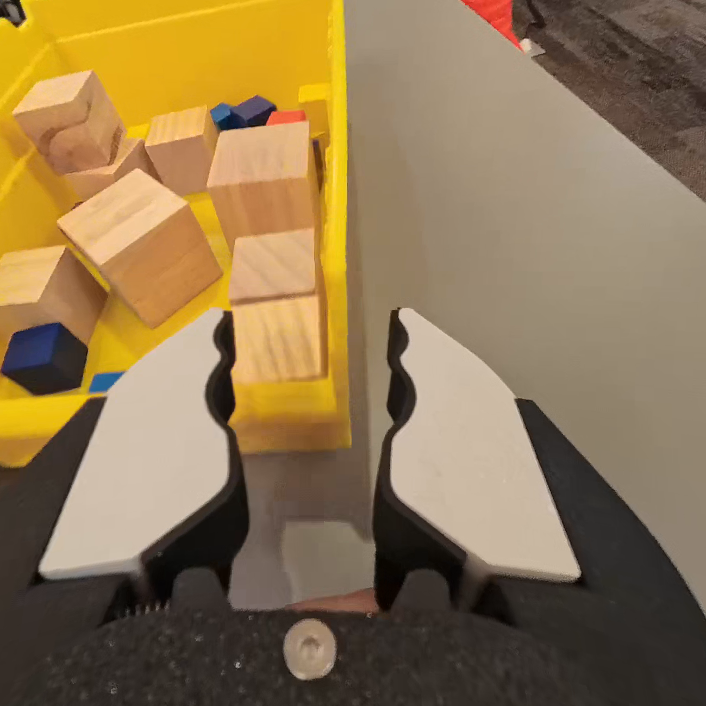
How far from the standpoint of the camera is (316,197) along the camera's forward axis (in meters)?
0.229

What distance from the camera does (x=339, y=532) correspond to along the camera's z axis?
0.168 metres

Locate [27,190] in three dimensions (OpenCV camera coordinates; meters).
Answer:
(-0.199, -0.099, 0.247)

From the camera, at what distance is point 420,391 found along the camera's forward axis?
0.095m

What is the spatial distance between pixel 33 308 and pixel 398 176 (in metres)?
0.222

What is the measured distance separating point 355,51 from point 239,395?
38.0cm

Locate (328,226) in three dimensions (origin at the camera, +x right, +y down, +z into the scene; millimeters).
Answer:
(-9, -40, 138)

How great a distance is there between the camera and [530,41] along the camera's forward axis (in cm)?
170.7

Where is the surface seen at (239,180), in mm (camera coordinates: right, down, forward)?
(-56, -84, 206)

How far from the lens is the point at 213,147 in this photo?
277 millimetres

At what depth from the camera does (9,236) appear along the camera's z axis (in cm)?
23.1

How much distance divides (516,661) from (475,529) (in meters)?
0.019

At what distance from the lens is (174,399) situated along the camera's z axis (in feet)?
0.285

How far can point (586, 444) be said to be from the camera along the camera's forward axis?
179 mm

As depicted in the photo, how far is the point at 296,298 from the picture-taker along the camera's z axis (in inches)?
7.29
